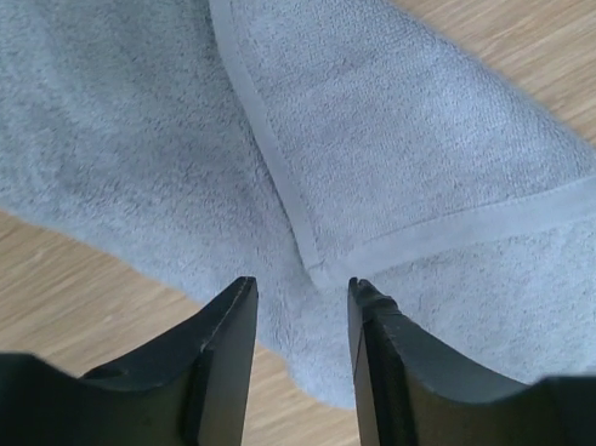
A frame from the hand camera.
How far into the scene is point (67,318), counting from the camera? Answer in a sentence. The distance from the camera to point (67,318) is 0.222 m.
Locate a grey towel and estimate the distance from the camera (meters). (404,124), 0.184 m
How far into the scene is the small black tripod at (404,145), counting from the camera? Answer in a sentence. I'd need a view that shows the small black tripod, and this one doesn't.
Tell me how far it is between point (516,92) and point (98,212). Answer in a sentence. A straight line from point (516,92) to point (98,212) would be 0.165 m long.
